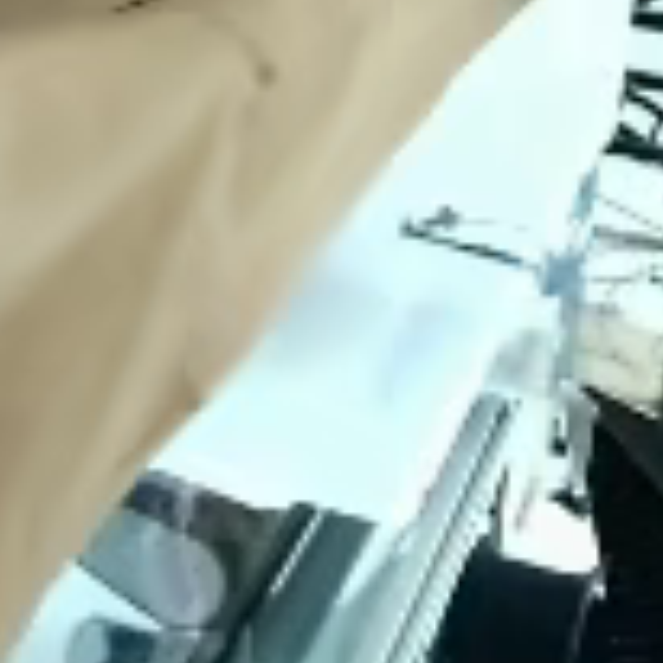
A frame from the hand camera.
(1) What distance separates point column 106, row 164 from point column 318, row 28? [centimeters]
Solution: about 13.2 cm
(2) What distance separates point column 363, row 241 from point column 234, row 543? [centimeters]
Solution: about 13.7 cm
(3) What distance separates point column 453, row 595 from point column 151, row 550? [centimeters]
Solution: about 43.2 cm
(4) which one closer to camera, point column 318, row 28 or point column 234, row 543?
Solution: point column 318, row 28
